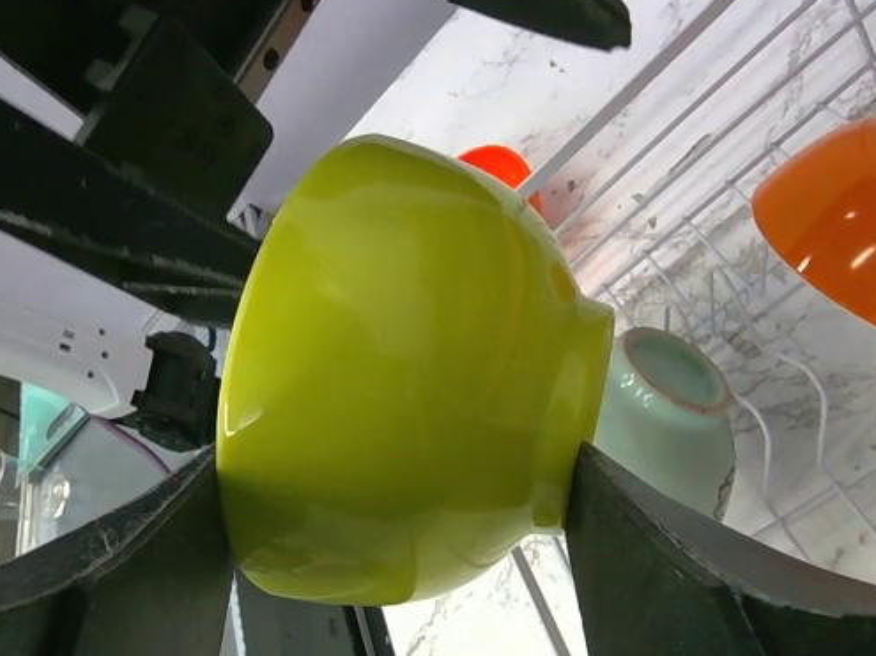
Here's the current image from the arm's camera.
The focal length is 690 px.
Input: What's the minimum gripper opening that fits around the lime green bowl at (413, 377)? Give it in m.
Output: 0.071 m
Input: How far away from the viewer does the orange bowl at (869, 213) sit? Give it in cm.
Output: 24.9 cm
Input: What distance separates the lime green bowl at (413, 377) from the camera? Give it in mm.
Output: 119 mm
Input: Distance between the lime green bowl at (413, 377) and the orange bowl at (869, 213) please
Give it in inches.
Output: 8.6 in
